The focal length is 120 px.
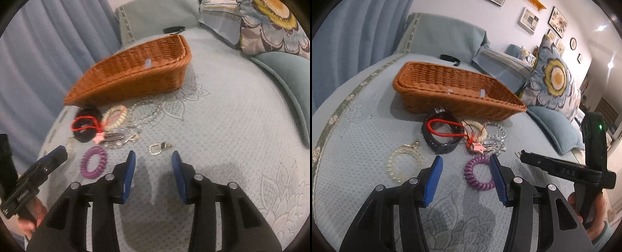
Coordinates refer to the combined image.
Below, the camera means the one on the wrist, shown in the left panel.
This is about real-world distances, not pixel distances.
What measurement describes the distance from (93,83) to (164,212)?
361 mm

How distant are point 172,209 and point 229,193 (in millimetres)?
63

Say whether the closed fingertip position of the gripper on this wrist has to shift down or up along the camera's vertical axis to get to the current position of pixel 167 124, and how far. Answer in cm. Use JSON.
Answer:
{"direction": "up", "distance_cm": 3.9}

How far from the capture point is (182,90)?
0.646 ft

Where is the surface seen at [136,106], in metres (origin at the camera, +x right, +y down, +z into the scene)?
(-0.031, -0.034, 0.206)

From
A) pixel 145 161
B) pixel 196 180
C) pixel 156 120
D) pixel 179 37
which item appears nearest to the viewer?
pixel 196 180

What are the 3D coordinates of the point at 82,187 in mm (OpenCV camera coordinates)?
(-52, 44, 67)

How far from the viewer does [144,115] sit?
0.19 m

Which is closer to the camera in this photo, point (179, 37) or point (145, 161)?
point (145, 161)

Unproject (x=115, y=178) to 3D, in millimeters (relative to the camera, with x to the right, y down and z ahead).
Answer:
(-27, 37, 76)

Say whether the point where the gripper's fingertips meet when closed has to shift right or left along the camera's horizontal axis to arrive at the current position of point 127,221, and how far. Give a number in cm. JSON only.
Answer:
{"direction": "left", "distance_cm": 3.0}

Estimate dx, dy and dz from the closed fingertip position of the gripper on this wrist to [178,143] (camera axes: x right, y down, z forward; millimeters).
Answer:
(27, -15, 10)

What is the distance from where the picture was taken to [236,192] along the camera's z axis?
0.06m

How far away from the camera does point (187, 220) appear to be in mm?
85

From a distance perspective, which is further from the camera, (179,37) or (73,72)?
(73,72)

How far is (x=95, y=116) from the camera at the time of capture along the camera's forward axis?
198 mm

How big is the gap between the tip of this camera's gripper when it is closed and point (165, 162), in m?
0.01

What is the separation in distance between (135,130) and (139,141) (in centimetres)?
2.2

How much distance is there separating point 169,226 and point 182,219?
0.56 inches

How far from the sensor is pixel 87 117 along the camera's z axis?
0.645 ft

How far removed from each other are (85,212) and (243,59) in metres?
0.42

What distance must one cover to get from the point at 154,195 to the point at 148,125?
0.316 feet

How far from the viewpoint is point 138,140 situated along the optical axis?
0.16 meters

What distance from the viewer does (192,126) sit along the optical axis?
0.15 meters

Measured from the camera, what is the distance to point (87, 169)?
16.0 cm

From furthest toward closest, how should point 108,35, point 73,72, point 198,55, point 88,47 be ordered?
point 108,35, point 88,47, point 73,72, point 198,55
